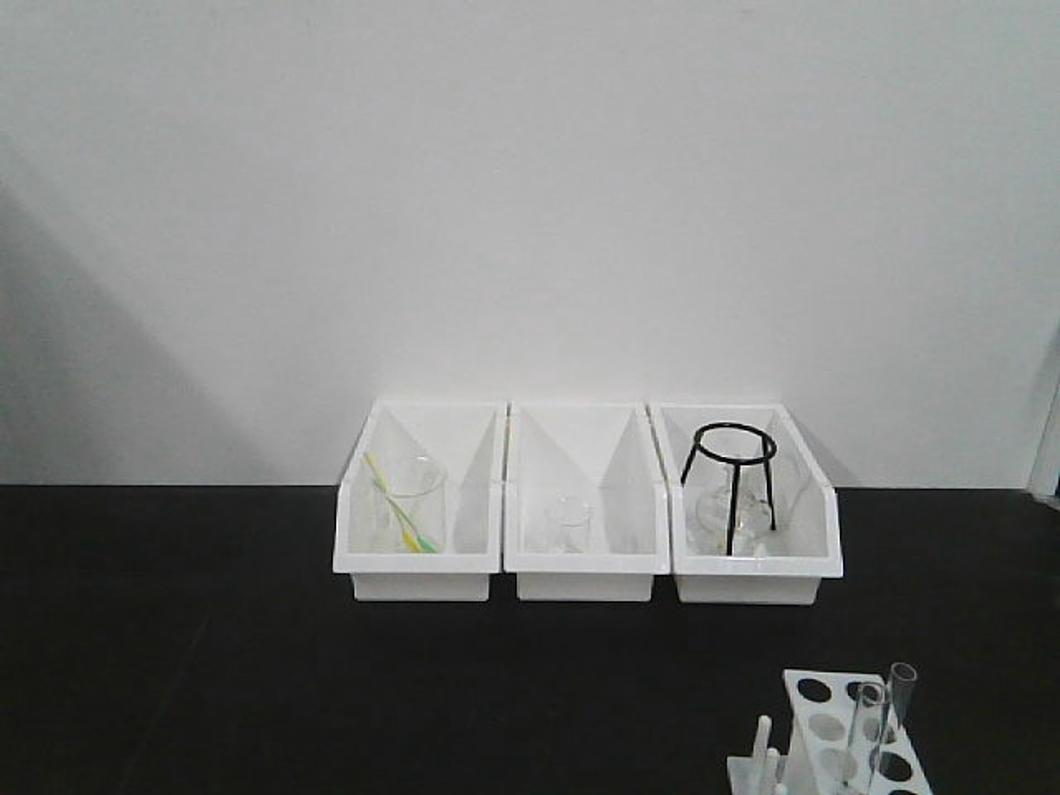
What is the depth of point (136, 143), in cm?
82.7
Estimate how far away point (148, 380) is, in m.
0.938
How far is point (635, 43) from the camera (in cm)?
78.6
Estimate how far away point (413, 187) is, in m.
0.839
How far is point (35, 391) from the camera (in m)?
0.934
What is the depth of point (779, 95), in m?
0.806
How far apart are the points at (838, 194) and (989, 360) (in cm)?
26.4
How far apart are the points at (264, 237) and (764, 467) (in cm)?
61.5
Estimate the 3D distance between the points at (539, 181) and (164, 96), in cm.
38.1
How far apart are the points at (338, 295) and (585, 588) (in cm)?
40.6
